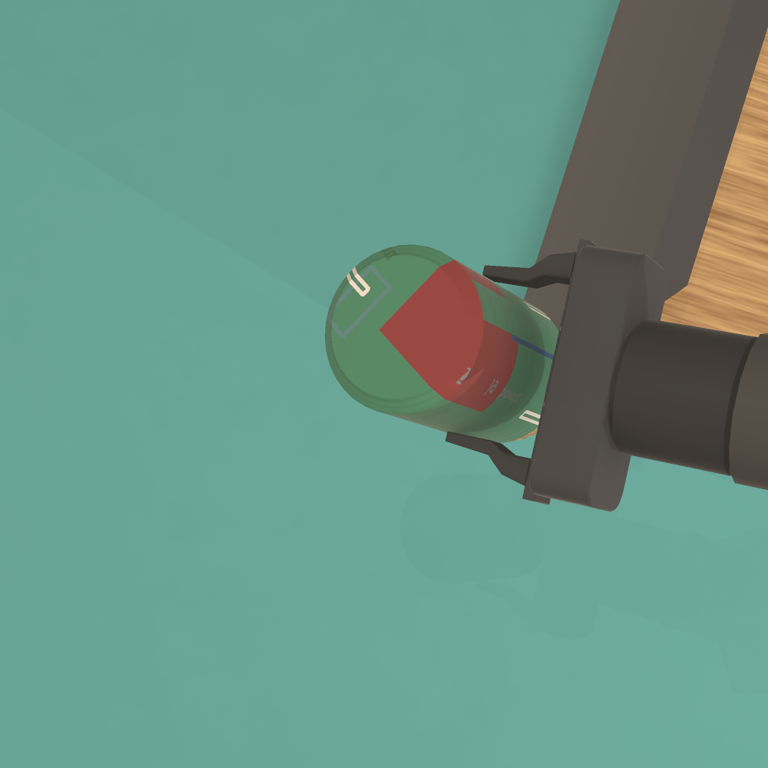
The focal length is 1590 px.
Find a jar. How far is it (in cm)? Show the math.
Location: (440, 345)
Opposite edges: (416, 422), (464, 266)
Span in pixels = sqrt((464 - 416)^2 + (422 - 266)^2) = 163 px
Actual span ≈ 7.1 cm
Distance from the camera = focal length * actual span / span in pixels = 1590 * 7.1 / 163 = 69.3 cm
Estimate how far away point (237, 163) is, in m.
1.701
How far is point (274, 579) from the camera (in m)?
1.663
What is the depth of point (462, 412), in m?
0.697
